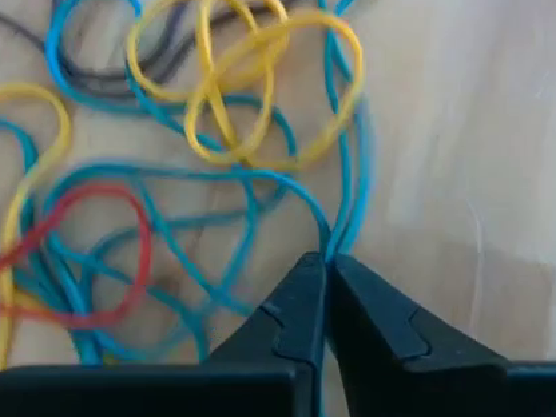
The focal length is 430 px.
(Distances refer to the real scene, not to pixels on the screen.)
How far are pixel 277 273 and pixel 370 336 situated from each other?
0.043m

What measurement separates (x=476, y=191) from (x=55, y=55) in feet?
0.392

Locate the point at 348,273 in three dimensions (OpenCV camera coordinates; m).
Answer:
(0.015, 0.014, 0.092)

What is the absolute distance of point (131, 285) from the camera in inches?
4.45

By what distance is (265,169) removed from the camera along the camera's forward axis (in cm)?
11.3

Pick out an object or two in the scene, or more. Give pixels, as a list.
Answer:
- blue band [344,165]

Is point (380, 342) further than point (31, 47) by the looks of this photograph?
No

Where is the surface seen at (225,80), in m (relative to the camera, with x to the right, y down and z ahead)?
(-0.014, -0.034, 0.117)

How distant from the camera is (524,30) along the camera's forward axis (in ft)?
0.371

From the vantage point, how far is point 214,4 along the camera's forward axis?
123 mm

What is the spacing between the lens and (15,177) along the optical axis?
122mm

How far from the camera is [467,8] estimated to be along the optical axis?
4.54 inches

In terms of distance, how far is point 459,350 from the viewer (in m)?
0.061

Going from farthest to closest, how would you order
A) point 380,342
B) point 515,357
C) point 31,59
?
point 31,59 → point 515,357 → point 380,342

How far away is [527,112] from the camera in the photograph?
0.110m

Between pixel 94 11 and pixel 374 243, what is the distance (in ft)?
0.339

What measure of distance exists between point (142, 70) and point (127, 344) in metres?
0.073

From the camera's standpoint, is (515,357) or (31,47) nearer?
(515,357)
